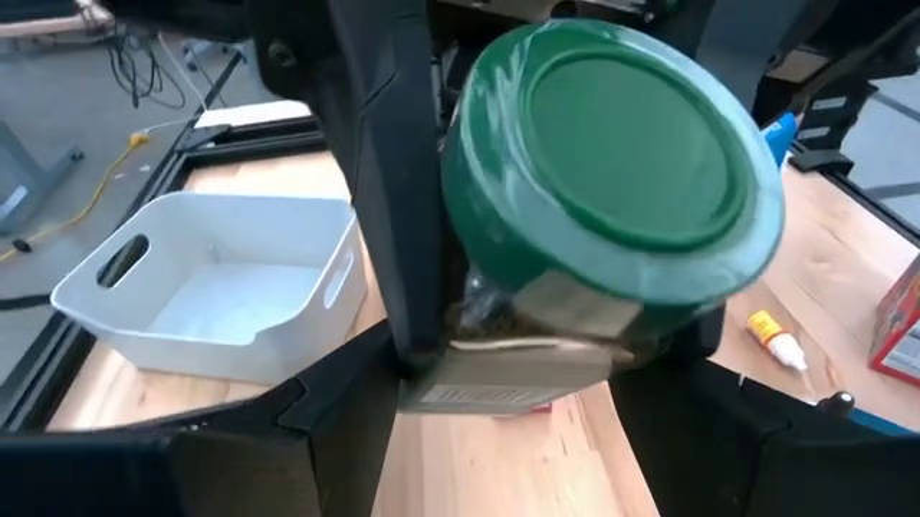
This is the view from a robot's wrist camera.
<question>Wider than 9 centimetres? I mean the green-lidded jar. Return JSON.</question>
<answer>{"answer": false}</answer>
